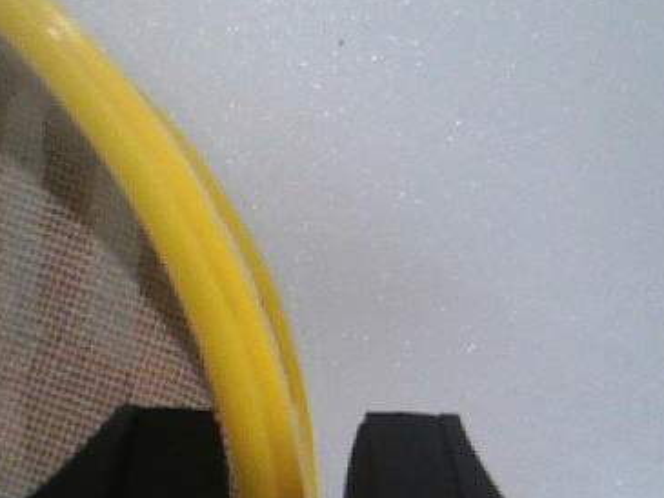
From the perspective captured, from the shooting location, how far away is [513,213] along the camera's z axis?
173mm

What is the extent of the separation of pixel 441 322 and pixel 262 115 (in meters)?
0.053

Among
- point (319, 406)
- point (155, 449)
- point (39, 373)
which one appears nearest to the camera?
point (155, 449)

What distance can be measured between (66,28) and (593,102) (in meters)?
0.106

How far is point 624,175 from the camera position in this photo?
0.174m

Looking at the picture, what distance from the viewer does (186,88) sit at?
0.172 m

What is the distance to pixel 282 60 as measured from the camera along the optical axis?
173 millimetres

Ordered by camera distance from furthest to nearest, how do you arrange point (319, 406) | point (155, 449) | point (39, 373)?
point (319, 406) > point (39, 373) > point (155, 449)

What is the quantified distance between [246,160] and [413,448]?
0.268 ft

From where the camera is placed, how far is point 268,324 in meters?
0.110

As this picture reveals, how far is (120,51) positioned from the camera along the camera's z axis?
17.2 centimetres

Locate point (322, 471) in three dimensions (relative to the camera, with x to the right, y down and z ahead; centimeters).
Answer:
(-0.2, 4.3, 17.0)

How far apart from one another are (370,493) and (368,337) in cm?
7.4

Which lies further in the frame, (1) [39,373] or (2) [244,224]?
(2) [244,224]

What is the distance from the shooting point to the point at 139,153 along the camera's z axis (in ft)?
0.344

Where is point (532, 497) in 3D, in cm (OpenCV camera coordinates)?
(3.8, 4.7, 17.1)

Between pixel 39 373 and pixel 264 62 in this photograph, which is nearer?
pixel 39 373

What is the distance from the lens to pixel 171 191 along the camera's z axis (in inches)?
4.13

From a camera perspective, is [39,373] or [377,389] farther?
[377,389]

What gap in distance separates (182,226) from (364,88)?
7.8 cm

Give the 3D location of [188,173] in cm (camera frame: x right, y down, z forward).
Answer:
(-1.7, -0.9, 10.7)

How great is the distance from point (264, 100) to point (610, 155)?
2.62 inches

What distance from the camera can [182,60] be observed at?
0.565 feet
